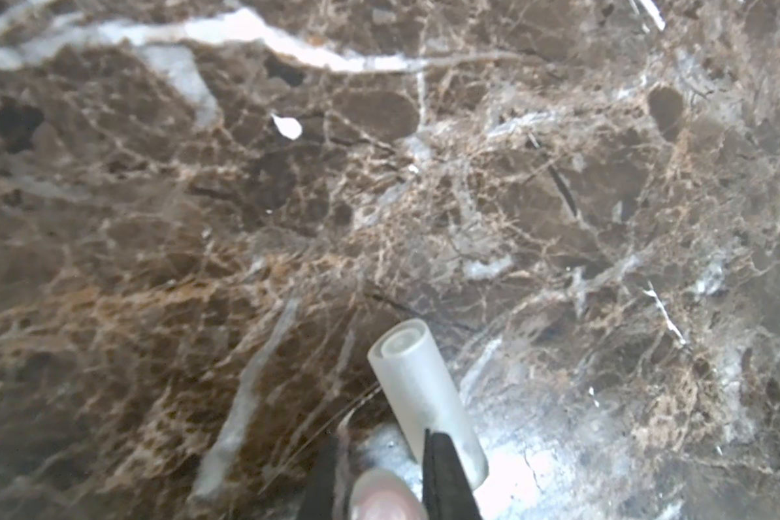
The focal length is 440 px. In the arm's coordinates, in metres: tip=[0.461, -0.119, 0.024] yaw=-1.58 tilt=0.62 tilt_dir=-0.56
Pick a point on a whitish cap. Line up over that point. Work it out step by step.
Whitish cap: pixel (425, 402)
Spot straight below the gripper: (370, 437)
Gap right in the picture ≈ 0.009 m
Gap up in the picture ≈ 0.011 m
Picture right, in the arm's axes = (cos(yaw), sin(yaw)) = (cos(-1.58), sin(-1.58)) = (-0.009, -1.000)
Picture up, in the arm's axes = (-sin(yaw), cos(yaw)) = (1.000, -0.009)
Move = gap right × picture right + gap up × picture up = 0.009 × (-0.009, -1.000) + 0.011 × (1.000, -0.009) = (0.011, -0.009) m
Goal = tip + move = (0.461, -0.119) + (0.011, -0.009) = (0.472, -0.128) m
Distance to move = √(0.011² + (-0.009)²) = 0.014 m
Already lined up (within 0.02 m)? 0.014 < 0.02, so yes
